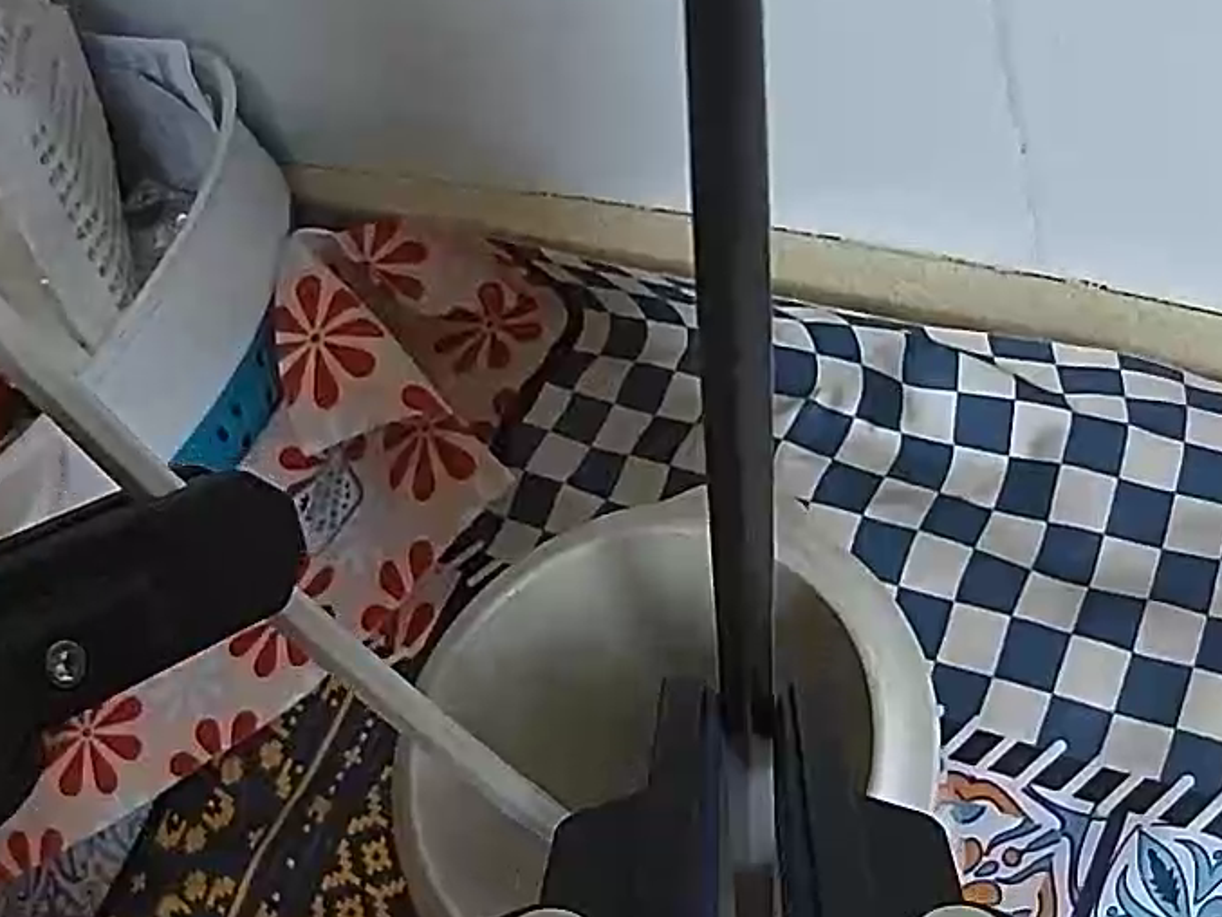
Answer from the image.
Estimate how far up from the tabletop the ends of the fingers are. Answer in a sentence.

The tool tip's height over the tabletop is 128 mm.

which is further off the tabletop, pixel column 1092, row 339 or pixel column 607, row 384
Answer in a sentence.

The one that's higher is pixel column 1092, row 339.

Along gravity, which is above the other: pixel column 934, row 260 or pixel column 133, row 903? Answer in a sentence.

The one that's higher is pixel column 934, row 260.

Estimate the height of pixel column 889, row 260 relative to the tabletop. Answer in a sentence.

Relative to the tabletop, the height of pixel column 889, row 260 is 43 mm.

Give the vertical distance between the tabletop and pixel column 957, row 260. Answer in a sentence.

Relative to the tabletop, the height of pixel column 957, row 260 is 42 mm.

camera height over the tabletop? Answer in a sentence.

The lens's height over the tabletop is 251 mm.

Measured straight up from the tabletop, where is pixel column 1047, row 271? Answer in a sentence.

Pixel column 1047, row 271 is 44 mm above the tabletop.

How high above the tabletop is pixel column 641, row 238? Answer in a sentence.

Measured up from the tabletop, pixel column 641, row 238 is at 40 mm.

